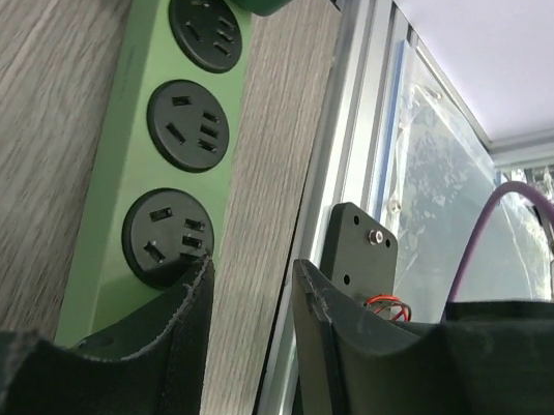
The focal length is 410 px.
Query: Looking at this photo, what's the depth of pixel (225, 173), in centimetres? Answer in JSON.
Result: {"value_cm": 17}
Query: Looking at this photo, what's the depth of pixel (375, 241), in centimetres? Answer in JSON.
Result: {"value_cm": 27}
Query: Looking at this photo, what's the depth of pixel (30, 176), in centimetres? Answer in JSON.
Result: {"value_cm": 14}
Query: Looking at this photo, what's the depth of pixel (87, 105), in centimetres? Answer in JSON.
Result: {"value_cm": 16}
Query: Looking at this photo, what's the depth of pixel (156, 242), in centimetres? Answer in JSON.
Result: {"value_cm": 14}
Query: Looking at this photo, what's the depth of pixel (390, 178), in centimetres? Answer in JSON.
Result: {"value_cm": 31}
